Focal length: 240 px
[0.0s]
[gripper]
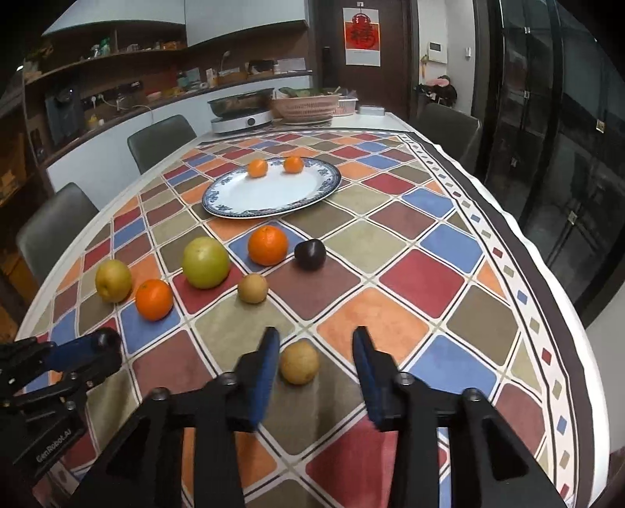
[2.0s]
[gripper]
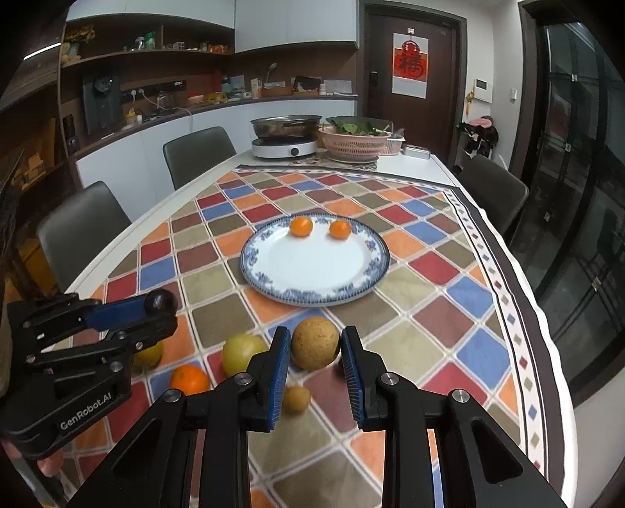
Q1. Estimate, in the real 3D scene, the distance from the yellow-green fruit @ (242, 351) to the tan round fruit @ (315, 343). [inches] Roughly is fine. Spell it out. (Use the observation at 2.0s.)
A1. Four inches

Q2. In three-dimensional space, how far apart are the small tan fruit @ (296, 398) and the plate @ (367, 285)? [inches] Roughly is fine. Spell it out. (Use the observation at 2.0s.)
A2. Six inches

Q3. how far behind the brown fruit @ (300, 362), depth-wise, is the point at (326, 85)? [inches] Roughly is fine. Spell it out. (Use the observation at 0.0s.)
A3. Sixty-five inches

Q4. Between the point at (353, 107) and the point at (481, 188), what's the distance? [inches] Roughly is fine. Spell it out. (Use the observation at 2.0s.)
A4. Fifty-six inches

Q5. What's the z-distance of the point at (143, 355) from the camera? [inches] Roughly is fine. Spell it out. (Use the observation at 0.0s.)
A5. Six inches

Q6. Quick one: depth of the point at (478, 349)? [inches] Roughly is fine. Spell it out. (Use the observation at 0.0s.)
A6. Six inches

